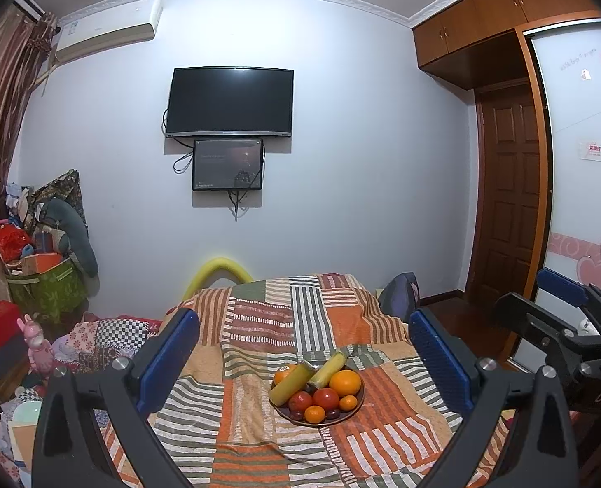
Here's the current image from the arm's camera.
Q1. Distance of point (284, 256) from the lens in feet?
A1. approximately 5 feet

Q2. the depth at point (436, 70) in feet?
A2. approximately 5 feet

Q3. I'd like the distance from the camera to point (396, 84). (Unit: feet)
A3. approximately 5 feet

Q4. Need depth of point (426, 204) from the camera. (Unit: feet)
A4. approximately 6 feet

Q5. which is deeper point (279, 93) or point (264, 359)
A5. point (279, 93)

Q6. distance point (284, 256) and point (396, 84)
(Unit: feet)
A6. approximately 5 feet

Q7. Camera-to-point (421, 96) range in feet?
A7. approximately 5 feet

